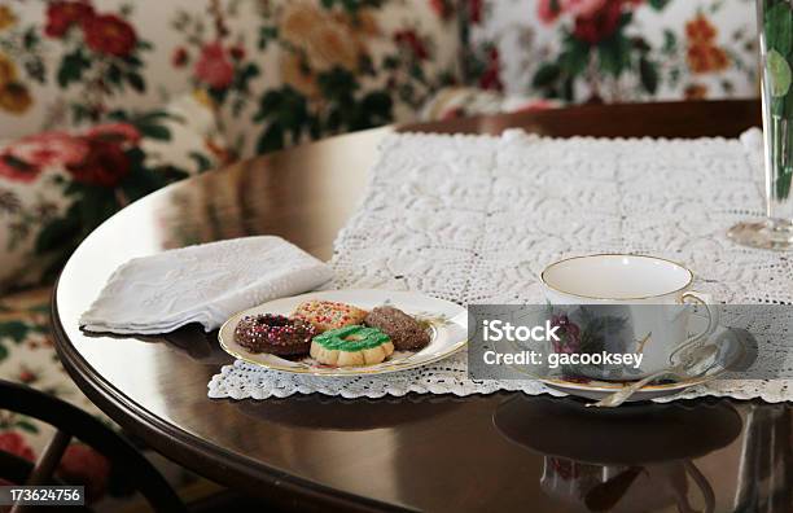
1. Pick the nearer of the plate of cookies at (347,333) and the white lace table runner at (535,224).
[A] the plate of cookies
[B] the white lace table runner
[A]
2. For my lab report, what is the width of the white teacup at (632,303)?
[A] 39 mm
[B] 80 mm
[B]
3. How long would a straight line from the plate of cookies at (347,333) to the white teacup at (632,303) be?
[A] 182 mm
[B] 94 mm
[A]
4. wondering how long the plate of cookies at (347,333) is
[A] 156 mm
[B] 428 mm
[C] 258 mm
[A]
